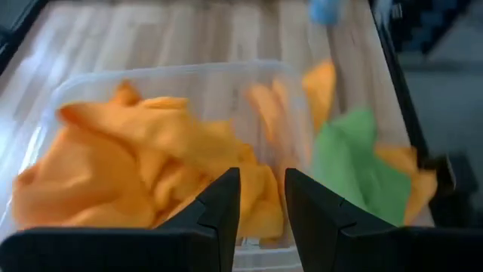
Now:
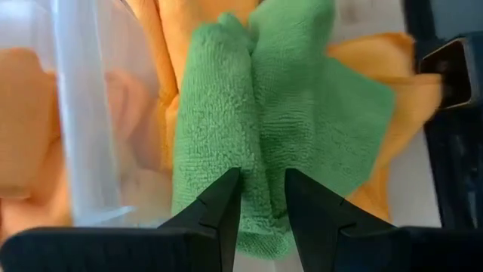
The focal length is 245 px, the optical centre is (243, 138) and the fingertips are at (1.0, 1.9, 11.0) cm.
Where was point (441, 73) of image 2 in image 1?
[435, 170]
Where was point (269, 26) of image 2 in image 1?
[354, 131]
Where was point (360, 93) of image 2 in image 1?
[392, 175]
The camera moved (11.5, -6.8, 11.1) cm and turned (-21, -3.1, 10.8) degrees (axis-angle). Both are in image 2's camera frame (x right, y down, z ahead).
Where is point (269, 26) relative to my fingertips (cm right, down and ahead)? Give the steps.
Same point in image 1: (354, 131)
Lens distortion: small
Without the rotation = (354, 131) rotated by (21, 3.1, -10.8) degrees = (370, 9)
Parallax in x = 370 - 269 = 101 px
Pixels from centre = 370 - 243 = 127 px
Depth = (focal length * move right - pixels from centre * move ahead) / parallax = (245 * 11.5 - 127 * 11.1) / 101 = (2817.5 - 1409.7) / 101 = 1407.8 / 101 = 13.9 cm
Right of the camera = (x - centre x) * depth / focal length = (269 - 243) * 13.9 / 245 = 1.5 cm
Down from the camera = (y - centre y) * depth / focal length = (26 - 138) * 13.9 / 245 = -6.4 cm
From the fingertips = (right, down, depth) - fingertips = (1.5, -6.4, 13.9) - (1.0, 1.9, 11.0) = (0.5, -8.3, 2.9) cm
Is that point where the fingertips would close? no
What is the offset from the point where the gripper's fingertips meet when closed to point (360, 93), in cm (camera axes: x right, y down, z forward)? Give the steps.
Same point in image 1: (392, 175)
Lens distortion: too large to triangulate
Estimated depth: about 16.7 cm
Right of the camera = (x - centre x) * depth / focal length = (360 - 243) * 16.7 / 245 = 8.0 cm
Down from the camera = (y - centre y) * depth / focal length = (93 - 138) * 16.7 / 245 = -3.1 cm
From the fingertips = (right, down, depth) - fingertips = (8.0, -3.1, 16.7) - (1.0, 1.9, 11.0) = (7.0, -5.0, 5.7) cm
Is that point where the fingertips would close? no
